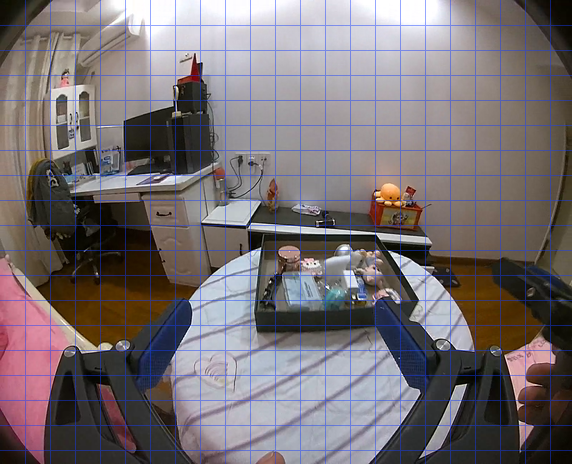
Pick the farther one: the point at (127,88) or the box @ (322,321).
The point at (127,88)
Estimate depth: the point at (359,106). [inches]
47.1 inches
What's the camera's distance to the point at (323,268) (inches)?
17.4 inches
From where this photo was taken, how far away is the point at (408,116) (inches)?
45.5 inches
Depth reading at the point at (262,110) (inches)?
51.2 inches
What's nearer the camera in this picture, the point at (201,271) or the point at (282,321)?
The point at (282,321)
